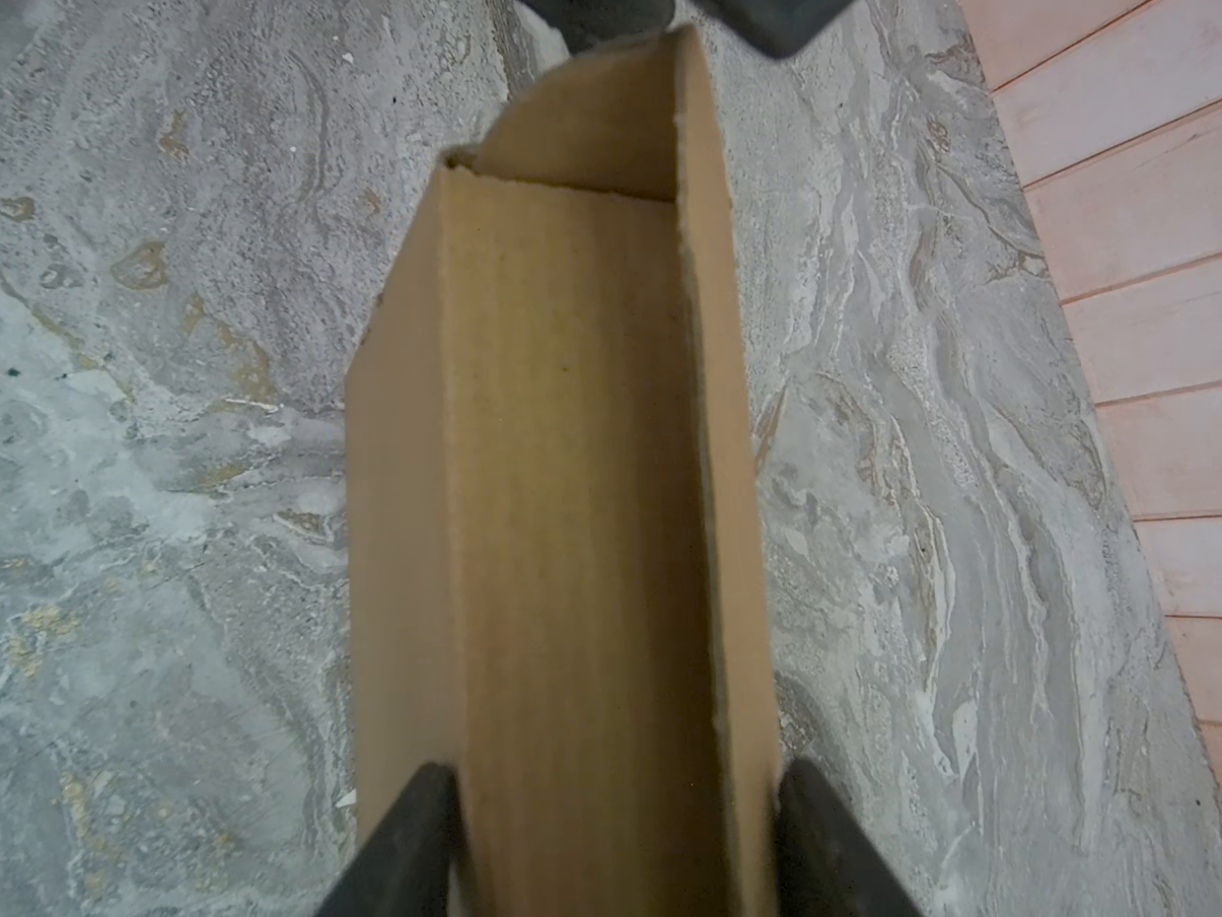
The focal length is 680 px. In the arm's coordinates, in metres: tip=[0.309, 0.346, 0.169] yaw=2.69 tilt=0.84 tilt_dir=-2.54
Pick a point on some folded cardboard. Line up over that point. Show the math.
Folded cardboard: pixel (561, 444)
Going straight down, the gripper lands at: (625, 802)
Error right in the picture ≈ -0.011 m
Error up in the picture ≈ 0.047 m
Picture right, in the arm's axes = (cos(yaw), sin(yaw)) = (cos(2.69), sin(2.69)) = (-0.900, 0.436)
Picture up, in the arm's axes = (-sin(yaw), cos(yaw)) = (-0.436, -0.900)
Move = error right × picture right + error up × picture up = -0.011 × (-0.900, 0.436) + 0.047 × (-0.436, -0.900) = (-0.011, -0.047) m
New position = tip + move = (0.309, 0.346) + (-0.011, -0.047) = (0.298, 0.299) m
Length of the move = √((-0.011)² + (-0.047)²) = 0.048 m
Lined up to begin with (within 0.02 m)? 0.048 ≥ 0.02, so no
